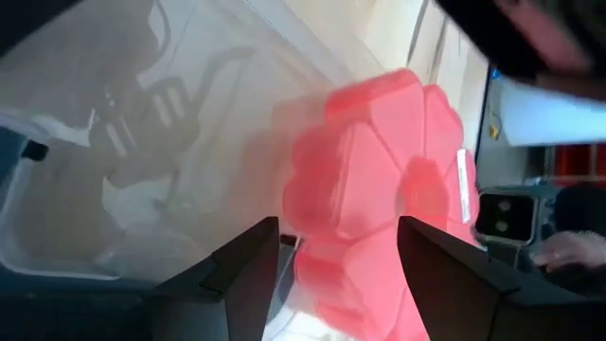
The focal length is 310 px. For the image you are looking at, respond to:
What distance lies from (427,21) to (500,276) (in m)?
0.217

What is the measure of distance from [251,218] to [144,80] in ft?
0.199

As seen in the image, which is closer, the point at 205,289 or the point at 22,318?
the point at 22,318

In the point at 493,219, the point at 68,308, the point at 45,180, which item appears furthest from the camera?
the point at 493,219

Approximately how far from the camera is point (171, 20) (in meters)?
0.100

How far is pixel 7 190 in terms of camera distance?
7.3 cm

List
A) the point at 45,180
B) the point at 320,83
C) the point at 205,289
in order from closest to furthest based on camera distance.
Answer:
the point at 205,289 → the point at 45,180 → the point at 320,83

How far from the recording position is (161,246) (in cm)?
9.8

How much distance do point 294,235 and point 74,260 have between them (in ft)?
0.237

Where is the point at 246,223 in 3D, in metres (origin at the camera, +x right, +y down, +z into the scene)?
(-0.023, 0.019, 0.120)

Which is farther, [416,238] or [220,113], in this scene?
[220,113]

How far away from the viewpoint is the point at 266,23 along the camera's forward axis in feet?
0.413

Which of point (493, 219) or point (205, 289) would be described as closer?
point (205, 289)

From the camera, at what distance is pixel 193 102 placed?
0.105 metres

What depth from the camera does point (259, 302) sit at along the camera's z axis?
74mm

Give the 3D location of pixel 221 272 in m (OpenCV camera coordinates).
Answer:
(-0.018, 0.021, 0.064)

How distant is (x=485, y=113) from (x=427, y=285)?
29.4 cm

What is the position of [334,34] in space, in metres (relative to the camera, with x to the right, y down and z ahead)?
(0.015, -0.071, 0.155)

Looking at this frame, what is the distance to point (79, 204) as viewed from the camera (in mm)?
83

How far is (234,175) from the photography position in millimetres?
116

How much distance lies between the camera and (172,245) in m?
0.100

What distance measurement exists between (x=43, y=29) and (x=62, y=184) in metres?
0.040

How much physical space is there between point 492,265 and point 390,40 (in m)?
0.163
